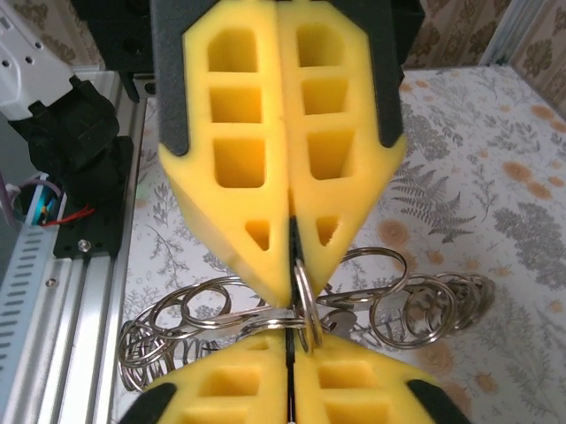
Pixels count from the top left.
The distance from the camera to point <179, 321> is 36.0 centimetres.
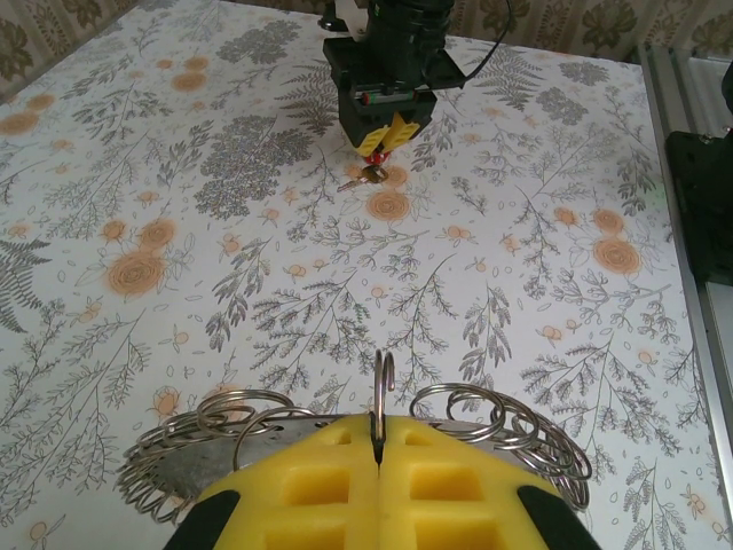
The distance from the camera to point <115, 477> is 26.6 centimetres.
